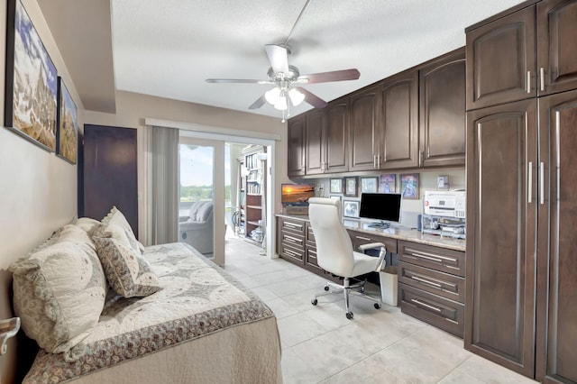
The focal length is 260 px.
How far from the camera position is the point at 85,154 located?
109 inches

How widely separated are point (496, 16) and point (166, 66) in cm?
281

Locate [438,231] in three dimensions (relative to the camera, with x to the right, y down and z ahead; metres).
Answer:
(1.50, 0.39, 2.60)

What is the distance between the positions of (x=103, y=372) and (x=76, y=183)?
92.1 inches

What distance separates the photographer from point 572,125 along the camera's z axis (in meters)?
1.54

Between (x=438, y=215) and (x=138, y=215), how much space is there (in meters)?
3.40

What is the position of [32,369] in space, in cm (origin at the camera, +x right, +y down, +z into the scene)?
(-92, 64, 94)

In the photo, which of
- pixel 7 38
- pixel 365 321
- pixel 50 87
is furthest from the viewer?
pixel 365 321

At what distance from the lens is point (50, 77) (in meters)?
1.53

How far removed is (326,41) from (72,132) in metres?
2.30

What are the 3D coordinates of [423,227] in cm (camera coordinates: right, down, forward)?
(141, 37, 274)

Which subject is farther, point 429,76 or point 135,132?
point 135,132

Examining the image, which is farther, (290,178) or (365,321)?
(290,178)

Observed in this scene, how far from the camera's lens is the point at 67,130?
6.63ft

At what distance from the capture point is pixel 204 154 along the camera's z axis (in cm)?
416

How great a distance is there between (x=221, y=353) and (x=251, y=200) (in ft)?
16.8

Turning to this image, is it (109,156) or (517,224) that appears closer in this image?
(517,224)

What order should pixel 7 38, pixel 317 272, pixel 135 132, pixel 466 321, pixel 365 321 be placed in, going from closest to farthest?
pixel 7 38 → pixel 466 321 → pixel 365 321 → pixel 135 132 → pixel 317 272

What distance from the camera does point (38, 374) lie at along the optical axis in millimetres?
918

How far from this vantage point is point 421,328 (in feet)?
7.58

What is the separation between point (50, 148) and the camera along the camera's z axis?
60.5 inches

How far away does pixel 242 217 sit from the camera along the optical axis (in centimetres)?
673

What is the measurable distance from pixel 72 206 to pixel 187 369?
215 cm
